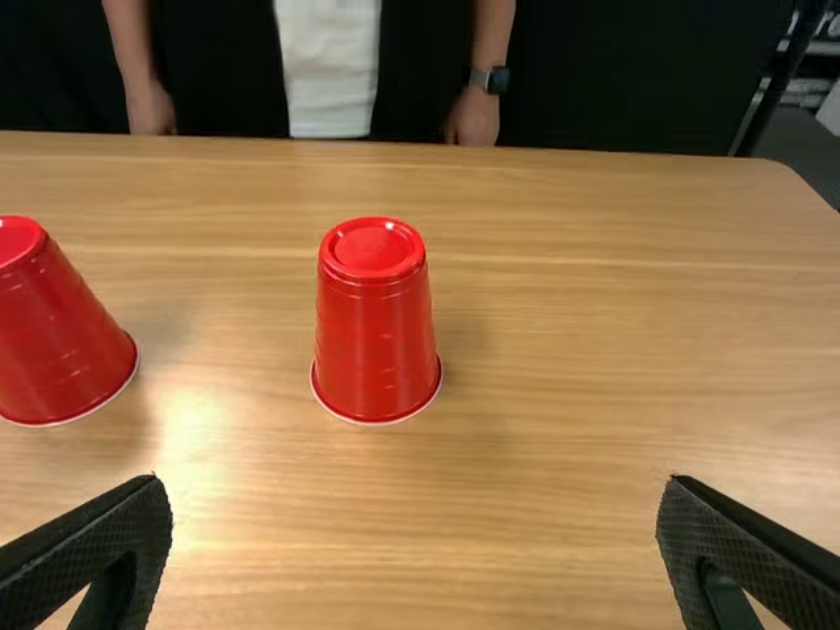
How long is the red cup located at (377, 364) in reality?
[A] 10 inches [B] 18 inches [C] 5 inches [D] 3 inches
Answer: [C] 5 inches
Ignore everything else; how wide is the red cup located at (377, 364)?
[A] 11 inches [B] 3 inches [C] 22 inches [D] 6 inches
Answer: [B] 3 inches
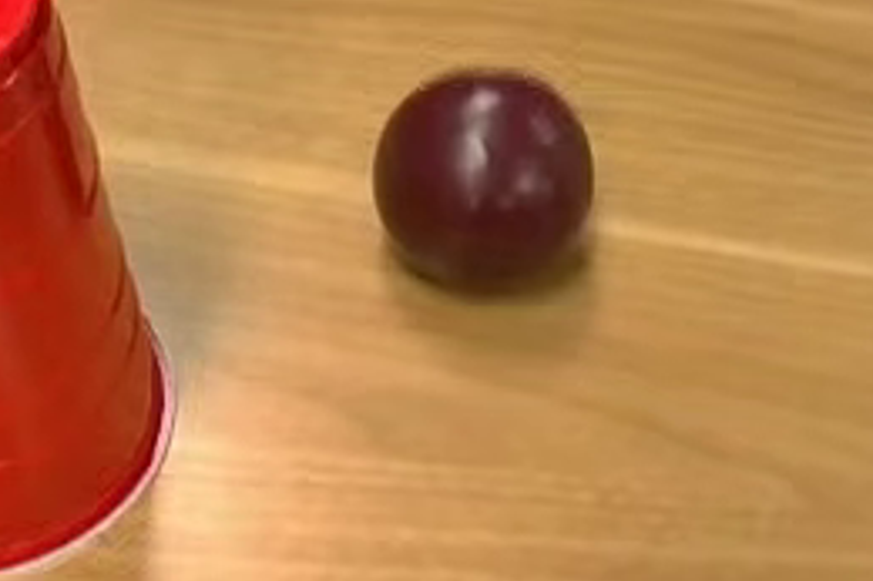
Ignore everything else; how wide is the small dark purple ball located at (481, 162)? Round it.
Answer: 2 inches.
